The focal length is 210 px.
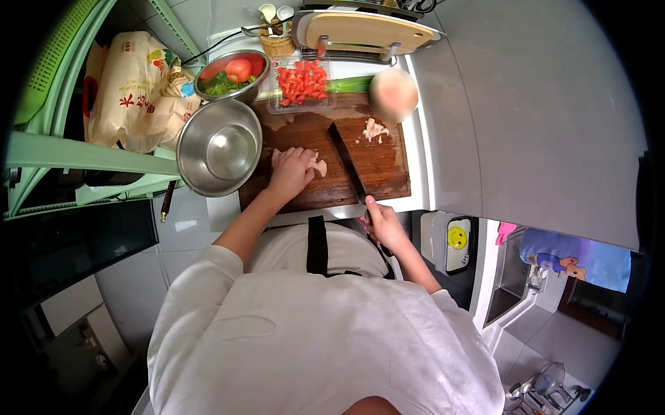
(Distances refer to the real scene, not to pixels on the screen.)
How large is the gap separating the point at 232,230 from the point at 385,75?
0.548 metres

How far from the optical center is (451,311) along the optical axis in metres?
0.305

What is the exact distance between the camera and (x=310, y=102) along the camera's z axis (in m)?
0.485

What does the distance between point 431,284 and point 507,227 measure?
0.555 m

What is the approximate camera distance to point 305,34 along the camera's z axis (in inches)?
13.78

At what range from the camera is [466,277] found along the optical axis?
2.376 ft

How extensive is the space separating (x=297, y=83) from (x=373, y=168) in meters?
0.287

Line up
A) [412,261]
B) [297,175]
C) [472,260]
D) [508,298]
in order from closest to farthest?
1. [412,261]
2. [297,175]
3. [472,260]
4. [508,298]

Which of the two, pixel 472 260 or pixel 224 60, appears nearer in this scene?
pixel 224 60

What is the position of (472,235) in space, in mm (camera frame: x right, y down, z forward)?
(584, 120, 715)

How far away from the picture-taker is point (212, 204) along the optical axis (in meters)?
0.487

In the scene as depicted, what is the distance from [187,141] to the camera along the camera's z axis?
1.259ft

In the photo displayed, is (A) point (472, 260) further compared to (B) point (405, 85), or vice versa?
(A) point (472, 260)

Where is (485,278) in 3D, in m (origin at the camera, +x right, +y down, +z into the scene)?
(0.619, 0.286, 0.638)

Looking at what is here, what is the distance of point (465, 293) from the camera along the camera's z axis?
27.89 inches

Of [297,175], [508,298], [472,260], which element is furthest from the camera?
[508,298]

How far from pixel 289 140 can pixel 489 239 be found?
2.509 ft

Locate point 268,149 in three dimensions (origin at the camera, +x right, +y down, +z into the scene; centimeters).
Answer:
(-14.4, -13.6, 48.6)

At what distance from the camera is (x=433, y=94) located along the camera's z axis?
49.7 cm

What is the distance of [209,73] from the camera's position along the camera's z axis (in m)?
0.396

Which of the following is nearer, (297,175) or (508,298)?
(297,175)

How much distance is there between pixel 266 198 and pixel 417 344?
34.3 cm

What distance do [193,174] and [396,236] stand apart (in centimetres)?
45.0
